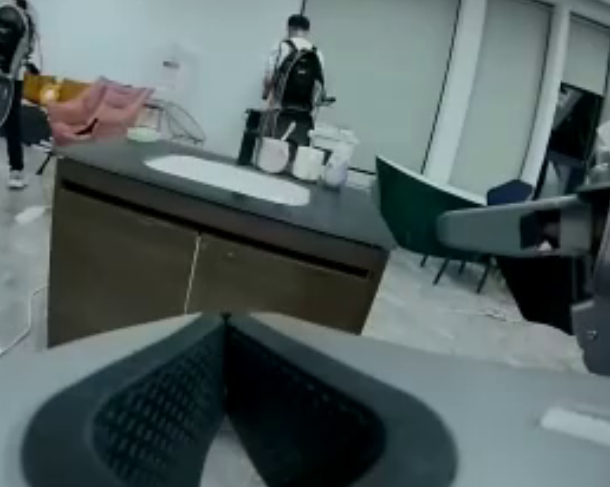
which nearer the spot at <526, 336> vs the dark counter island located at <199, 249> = dark counter island located at <199, 249>
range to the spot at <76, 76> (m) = 3.2
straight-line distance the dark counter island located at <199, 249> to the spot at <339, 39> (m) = 3.2
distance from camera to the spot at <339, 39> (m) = 3.2
